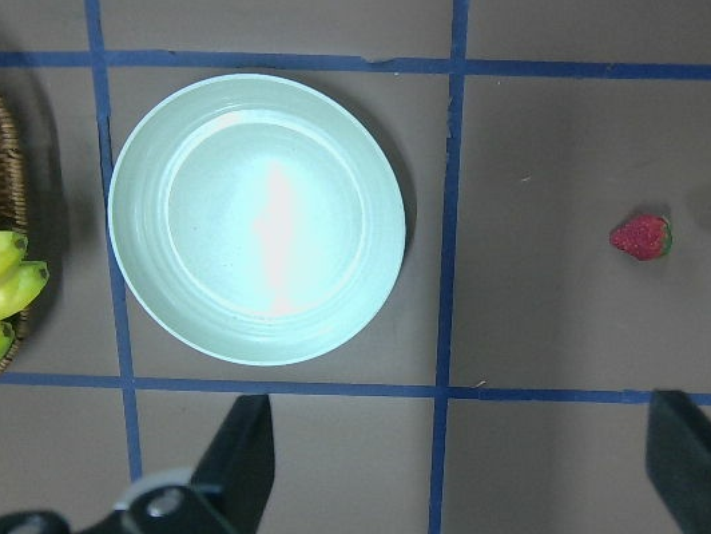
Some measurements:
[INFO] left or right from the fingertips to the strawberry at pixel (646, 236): right
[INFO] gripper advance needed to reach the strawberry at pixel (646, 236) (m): 0.26
